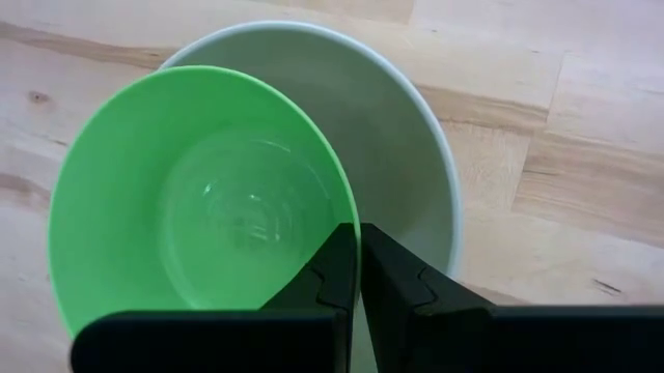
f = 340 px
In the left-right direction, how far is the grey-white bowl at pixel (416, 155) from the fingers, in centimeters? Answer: Right: 3.7 cm.
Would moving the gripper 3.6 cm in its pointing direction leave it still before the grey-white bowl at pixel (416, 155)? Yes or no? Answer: Yes.
